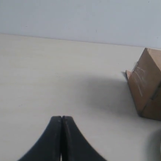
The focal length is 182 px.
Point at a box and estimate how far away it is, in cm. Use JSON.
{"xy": [157, 87], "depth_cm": 34.9}
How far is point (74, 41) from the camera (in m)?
0.69
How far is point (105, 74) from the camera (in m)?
0.53
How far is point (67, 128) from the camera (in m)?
0.10
